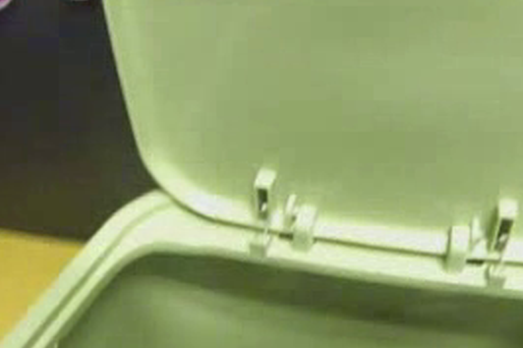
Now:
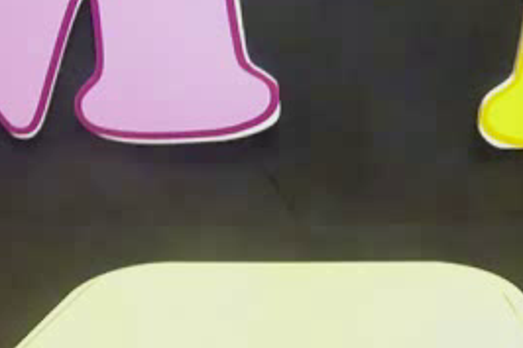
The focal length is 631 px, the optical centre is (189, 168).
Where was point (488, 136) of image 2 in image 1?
out of view
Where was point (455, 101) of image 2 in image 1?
out of view
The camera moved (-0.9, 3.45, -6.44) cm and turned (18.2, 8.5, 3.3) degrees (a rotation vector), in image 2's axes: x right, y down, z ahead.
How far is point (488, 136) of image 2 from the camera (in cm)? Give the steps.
In image 1: out of view, so can't triangulate
Depth ≈ 42.5 cm
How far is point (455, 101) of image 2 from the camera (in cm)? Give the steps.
In image 1: out of view, so can't triangulate
Depth ≈ 41.8 cm
